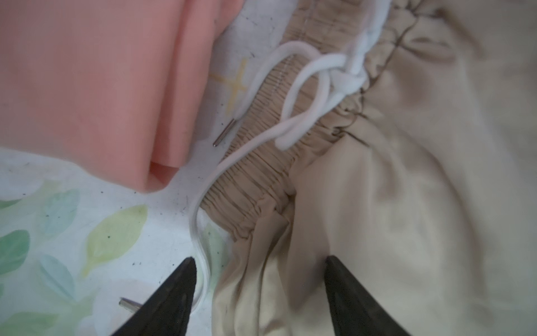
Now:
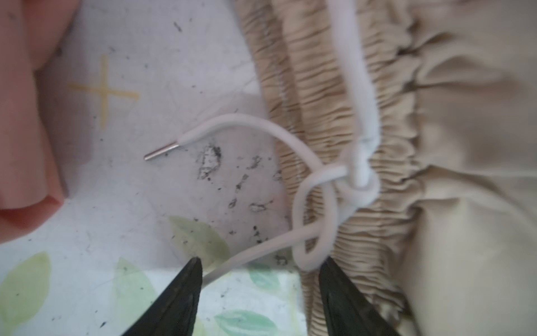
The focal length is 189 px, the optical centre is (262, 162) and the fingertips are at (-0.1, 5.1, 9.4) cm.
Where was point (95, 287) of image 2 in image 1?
[179, 244]
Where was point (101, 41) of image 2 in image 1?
[246, 47]
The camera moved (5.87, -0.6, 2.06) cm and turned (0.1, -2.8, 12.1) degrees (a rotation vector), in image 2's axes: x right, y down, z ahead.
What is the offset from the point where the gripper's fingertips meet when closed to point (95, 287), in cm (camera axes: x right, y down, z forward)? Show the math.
Same point in image 1: (179, 244)
Lens distortion: small
Without the rotation = (179, 244) rotated by (-0.1, 2.8, -12.1) degrees = (208, 257)
Parallax in x = 208 − 95 = 113 px
Pixels from centre = 208 − 262 = -54 px
Depth = (focal length × move right − pixels from centre × move ahead) / parallax = (189 × 5.87 − (-54) × 2.06) / 113 = (1109.43 − (-111.24)) / 113 = 1220.67 / 113 = 10.8 cm
Right of the camera ≈ -9.5 cm
Down from the camera ≈ 6.7 cm
Offset = (right, down, depth) − fingertips = (-9.5, 6.7, 10.8) − (-0.1, 5.1, 9.4) = (-9.4, 1.6, 1.4) cm
If I closed now, would that point be between the fingertips? no
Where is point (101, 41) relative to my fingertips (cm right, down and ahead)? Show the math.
Same point in image 1: (246, 47)
Lens distortion: small
Without the rotation = (246, 47) rotated by (-0.1, 2.8, -12.1) degrees = (232, 53)
Parallax in x = 232 − 101 = 131 px
Pixels from centre = 232 − 262 = -30 px
Depth = (focal length × move right − pixels from centre × move ahead) / parallax = (189 × 5.87 − (-30) × 2.06) / 131 = (1109.43 − (-61.8)) / 131 = 1171.23 / 131 = 8.9 cm
Right of the camera ≈ -7.6 cm
Down from the camera ≈ -5.3 cm
Offset = (right, down, depth) − fingertips = (-7.6, -5.3, 8.9) − (-0.1, 5.1, 9.4) = (-7.5, -10.4, -0.5) cm
If I closed now, would that point be between the fingertips? no
